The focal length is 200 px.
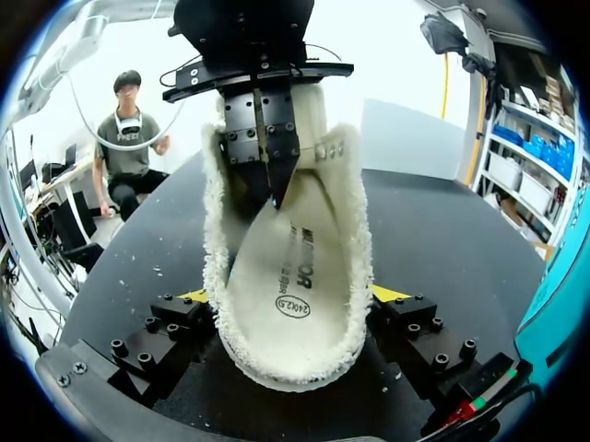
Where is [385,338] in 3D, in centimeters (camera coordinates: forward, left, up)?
(6.9, -4.0, -5.4)

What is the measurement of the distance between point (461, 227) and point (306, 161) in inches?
9.09

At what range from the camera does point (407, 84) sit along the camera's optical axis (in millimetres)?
1198

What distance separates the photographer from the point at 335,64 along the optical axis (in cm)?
10.4

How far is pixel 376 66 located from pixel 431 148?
55.52 inches

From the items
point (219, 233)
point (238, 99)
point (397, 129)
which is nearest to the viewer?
point (219, 233)

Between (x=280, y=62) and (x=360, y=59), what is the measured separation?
5.395 feet

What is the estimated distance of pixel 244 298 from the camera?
83mm

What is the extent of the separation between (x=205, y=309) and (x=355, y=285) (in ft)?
0.23

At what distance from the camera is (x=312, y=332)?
0.07 meters

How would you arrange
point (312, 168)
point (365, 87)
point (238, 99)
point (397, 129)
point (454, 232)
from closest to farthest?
1. point (238, 99)
2. point (312, 168)
3. point (454, 232)
4. point (397, 129)
5. point (365, 87)

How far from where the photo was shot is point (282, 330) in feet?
0.25

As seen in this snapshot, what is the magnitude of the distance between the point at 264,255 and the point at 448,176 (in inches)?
19.07

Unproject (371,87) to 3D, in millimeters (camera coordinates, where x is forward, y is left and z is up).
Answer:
(1252, -627, 1075)

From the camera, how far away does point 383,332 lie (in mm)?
72

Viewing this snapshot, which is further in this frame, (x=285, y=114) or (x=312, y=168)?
(x=312, y=168)

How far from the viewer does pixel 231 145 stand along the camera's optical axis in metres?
0.12

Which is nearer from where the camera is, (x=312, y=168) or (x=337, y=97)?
(x=312, y=168)

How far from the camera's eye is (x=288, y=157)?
0.12 meters

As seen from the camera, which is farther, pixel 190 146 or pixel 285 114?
pixel 190 146

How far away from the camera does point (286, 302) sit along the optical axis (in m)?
0.09

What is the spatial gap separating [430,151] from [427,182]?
79 millimetres

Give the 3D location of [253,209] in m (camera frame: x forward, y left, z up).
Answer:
(0.128, 0.028, 0.006)
